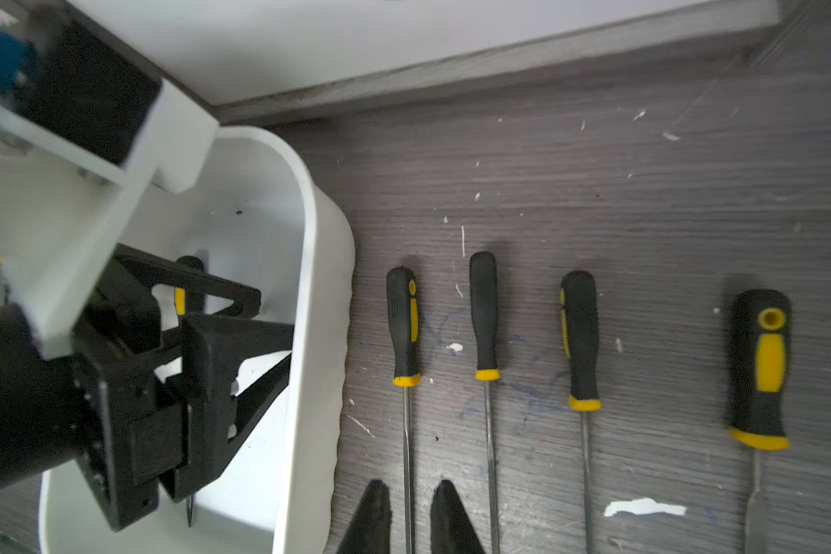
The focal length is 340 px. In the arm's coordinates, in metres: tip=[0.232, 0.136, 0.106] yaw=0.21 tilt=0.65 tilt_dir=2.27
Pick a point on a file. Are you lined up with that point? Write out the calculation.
File: pixel (404, 331)
Spot straight below the gripper: (477, 419)
Error right in the picture ≈ -0.036 m
Error up in the picture ≈ 0.043 m
Picture right, in the arm's axes = (cos(yaw), sin(yaw)) = (cos(0.21), sin(0.21)) = (0.978, 0.208)
Picture up, in the arm's axes = (-sin(yaw), cos(yaw)) = (-0.208, 0.978)
Move = error right × picture right + error up × picture up = -0.036 × (0.978, 0.208) + 0.043 × (-0.208, 0.978) = (-0.044, 0.035) m
Target = tip + move = (0.232, 0.136) + (-0.044, 0.035) = (0.188, 0.171) m
Distance to move = √((-0.044)² + 0.035²) = 0.056 m
Lined up (within 0.02 m)? 0.056 ≥ 0.02, so no
